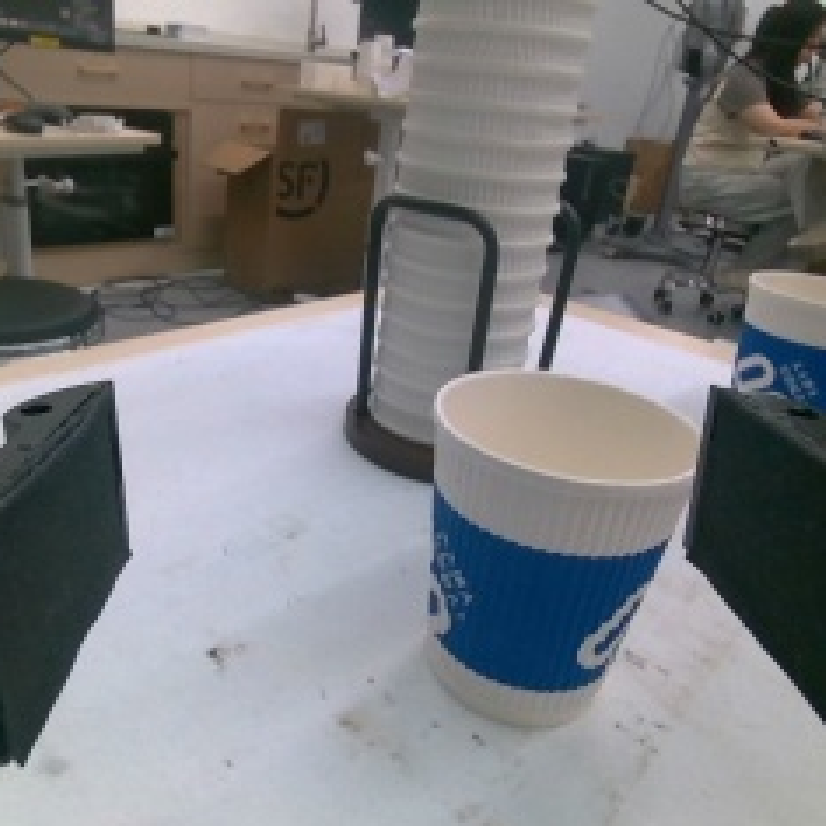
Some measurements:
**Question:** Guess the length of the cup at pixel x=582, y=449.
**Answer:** 10.8cm

